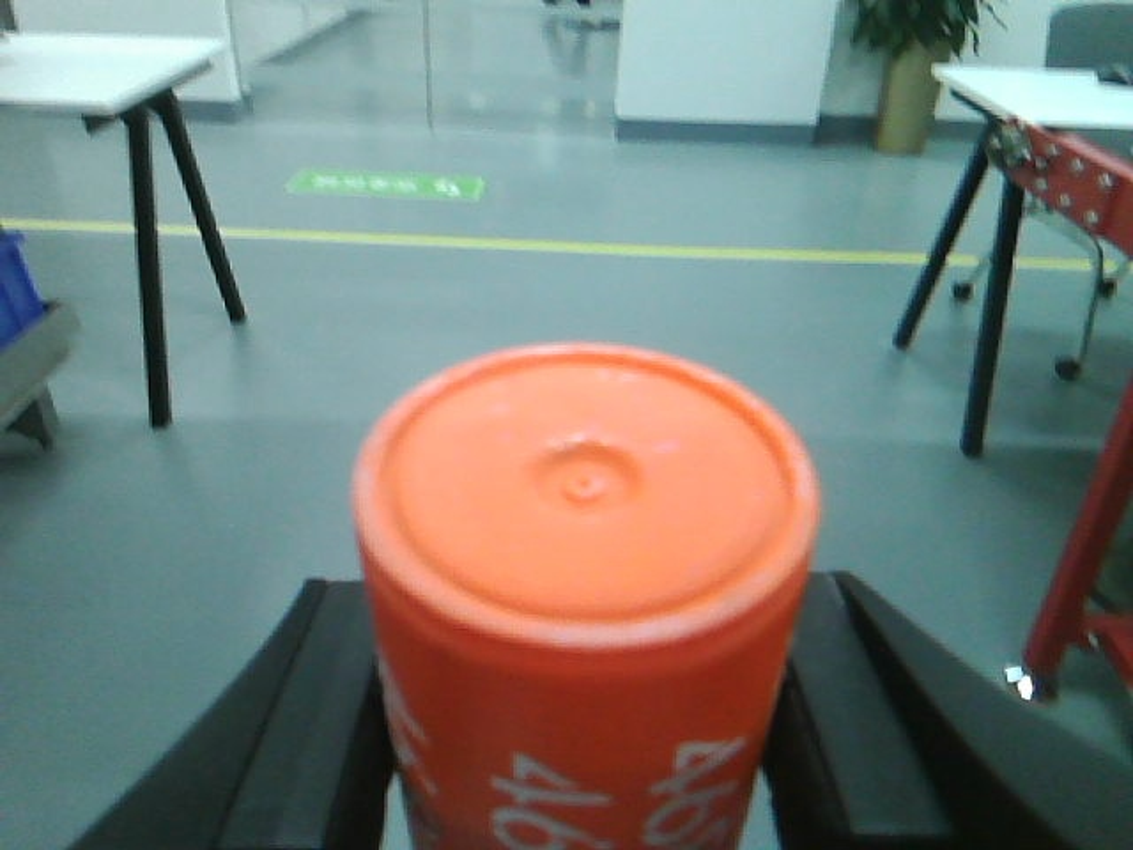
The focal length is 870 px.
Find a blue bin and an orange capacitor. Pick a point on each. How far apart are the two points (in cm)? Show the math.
Blue bin: at (29, 310), depth ≈ 166.1 cm
Orange capacitor: at (588, 517), depth ≈ 8.0 cm
Gap in the image plane ≈ 101.7 cm
Depth gap = 166.1 − 8.0 = 158.1 cm
Straight-line distance = √(gap in the image plane² + depth gap²) = √(101.7² + 158.1²) = 188.0 cm
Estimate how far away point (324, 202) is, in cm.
344.1
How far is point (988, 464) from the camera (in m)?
1.991
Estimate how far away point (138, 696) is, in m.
1.370
